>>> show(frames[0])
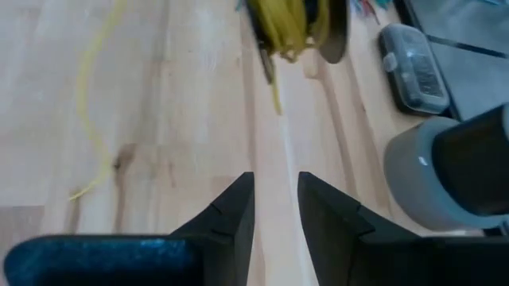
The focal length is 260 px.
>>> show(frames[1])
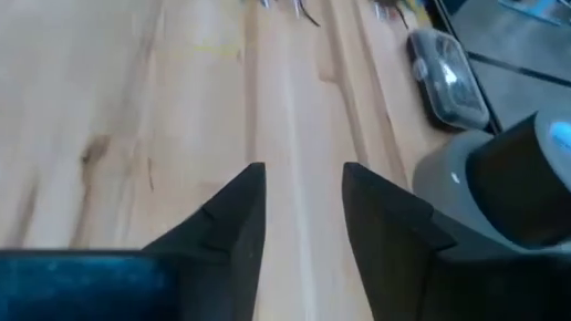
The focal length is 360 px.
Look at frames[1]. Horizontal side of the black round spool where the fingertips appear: left
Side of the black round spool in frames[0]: right.
